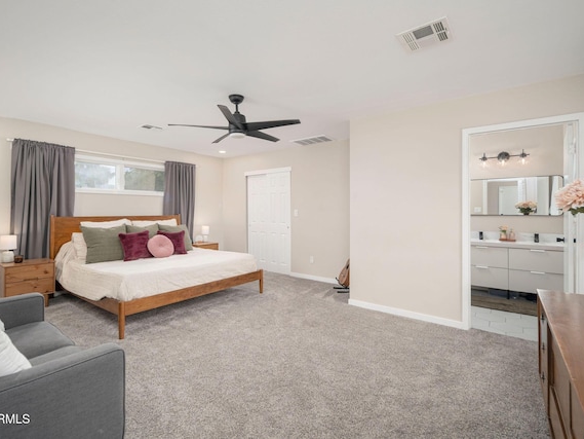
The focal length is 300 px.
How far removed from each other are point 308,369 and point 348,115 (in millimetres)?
2925

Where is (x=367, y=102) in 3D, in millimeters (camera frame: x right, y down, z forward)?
(841, -1301, 3321)

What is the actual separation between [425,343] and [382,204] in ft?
5.32

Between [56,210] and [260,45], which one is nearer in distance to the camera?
[260,45]

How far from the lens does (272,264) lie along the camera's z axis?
19.8 ft

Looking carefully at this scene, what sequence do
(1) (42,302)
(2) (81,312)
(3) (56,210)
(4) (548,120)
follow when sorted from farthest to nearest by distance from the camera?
(3) (56,210) > (2) (81,312) > (4) (548,120) > (1) (42,302)

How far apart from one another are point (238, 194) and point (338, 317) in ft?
12.6

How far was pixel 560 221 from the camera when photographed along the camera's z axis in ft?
13.9

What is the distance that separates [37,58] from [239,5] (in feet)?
5.94

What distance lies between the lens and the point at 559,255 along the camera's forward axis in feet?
12.7

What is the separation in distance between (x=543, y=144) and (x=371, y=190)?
9.09ft

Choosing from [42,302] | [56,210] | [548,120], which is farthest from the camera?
[56,210]

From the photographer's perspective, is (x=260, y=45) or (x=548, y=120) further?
(x=548, y=120)

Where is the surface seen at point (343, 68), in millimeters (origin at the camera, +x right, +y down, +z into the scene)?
(439, -1299, 2566)

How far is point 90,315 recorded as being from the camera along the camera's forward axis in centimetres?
340

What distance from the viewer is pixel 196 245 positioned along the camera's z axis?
5443 millimetres

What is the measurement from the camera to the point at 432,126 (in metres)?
3.35

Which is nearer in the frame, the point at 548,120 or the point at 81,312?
the point at 548,120

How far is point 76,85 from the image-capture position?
9.25ft

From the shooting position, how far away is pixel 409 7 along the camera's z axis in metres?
1.82

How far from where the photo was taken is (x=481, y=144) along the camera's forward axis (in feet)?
15.6

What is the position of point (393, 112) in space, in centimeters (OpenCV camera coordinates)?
(122, -128, 360)

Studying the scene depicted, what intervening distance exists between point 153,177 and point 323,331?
4.20 meters
